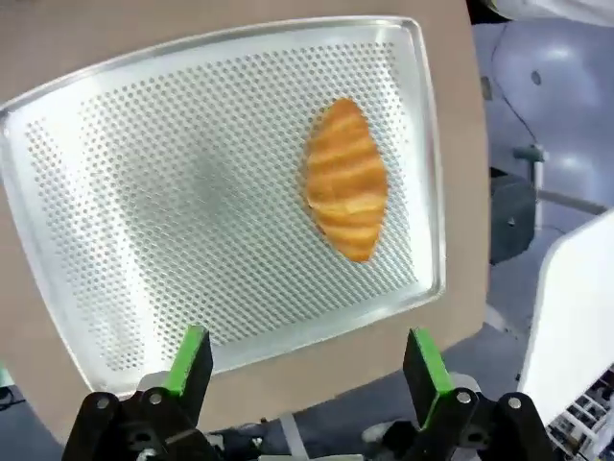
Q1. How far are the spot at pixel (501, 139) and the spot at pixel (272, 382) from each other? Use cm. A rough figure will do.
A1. Roughly 158 centimeters in a straight line.

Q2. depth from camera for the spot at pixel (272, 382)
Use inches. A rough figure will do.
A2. It's 14 inches away.

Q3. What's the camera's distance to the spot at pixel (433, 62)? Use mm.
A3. 311 millimeters, roughly.

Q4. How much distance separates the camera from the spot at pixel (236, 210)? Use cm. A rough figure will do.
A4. Depth: 30 centimeters.

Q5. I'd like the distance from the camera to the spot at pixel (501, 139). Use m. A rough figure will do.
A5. Close to 1.44 meters.

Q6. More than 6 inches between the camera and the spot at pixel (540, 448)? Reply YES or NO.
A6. NO

